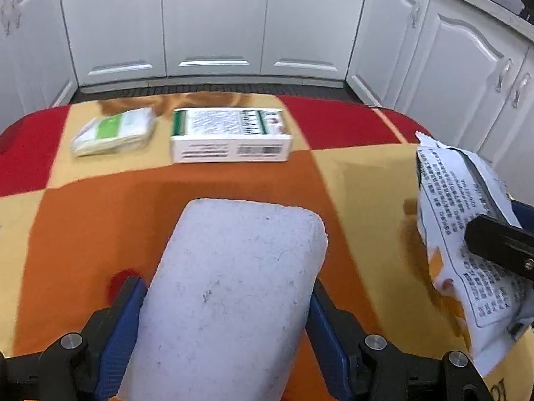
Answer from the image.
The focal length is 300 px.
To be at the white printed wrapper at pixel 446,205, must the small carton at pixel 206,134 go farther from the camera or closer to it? closer
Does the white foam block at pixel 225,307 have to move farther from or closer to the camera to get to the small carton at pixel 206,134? farther
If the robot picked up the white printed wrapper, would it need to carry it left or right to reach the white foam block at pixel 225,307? left
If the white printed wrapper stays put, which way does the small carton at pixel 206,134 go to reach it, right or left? right
